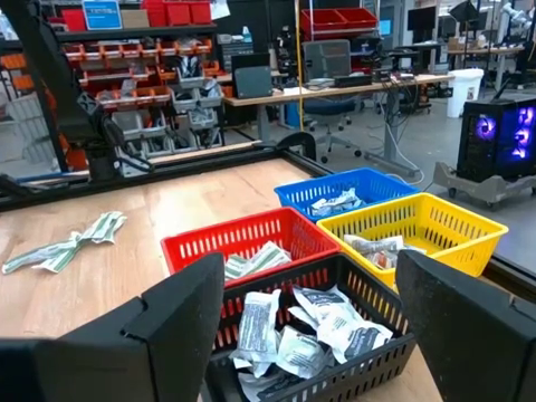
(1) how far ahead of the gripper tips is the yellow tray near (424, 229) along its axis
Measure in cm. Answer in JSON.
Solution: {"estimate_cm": 29.5}
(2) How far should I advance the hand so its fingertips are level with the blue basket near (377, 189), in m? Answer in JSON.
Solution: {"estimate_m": 0.383}
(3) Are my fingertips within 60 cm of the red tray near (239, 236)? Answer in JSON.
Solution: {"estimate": true}
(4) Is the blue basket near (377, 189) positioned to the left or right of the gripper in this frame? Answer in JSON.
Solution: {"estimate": "right"}
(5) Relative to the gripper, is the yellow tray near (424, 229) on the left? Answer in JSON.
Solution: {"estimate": false}
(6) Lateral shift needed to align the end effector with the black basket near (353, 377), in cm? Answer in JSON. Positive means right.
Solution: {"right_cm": 4.2}
